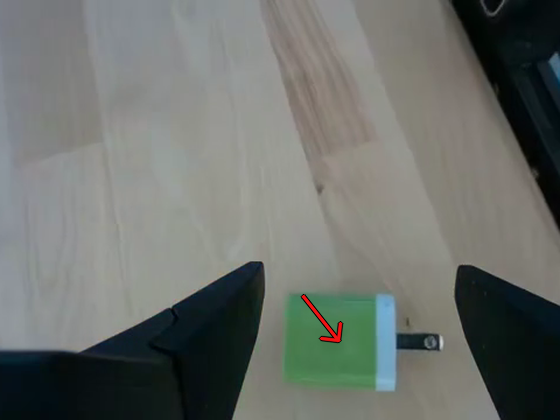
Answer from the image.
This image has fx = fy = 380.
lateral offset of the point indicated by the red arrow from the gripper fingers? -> 0.4 centimeters to the left
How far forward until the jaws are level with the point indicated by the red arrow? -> 1.9 centimeters
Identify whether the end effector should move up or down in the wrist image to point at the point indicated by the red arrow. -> down
